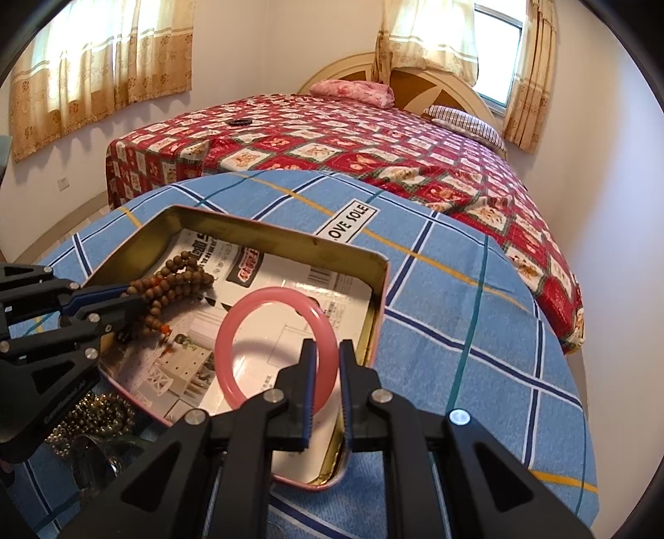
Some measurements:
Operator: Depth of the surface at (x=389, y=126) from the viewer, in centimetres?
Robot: approximately 90.6 cm
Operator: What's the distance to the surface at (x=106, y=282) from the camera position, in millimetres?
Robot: approximately 142 mm
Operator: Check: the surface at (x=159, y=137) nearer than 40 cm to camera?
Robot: no
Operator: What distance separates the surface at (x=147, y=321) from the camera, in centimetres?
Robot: approximately 14.5 cm
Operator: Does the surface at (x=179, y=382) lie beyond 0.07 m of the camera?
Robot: yes
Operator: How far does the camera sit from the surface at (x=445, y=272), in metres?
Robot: approximately 0.229 m
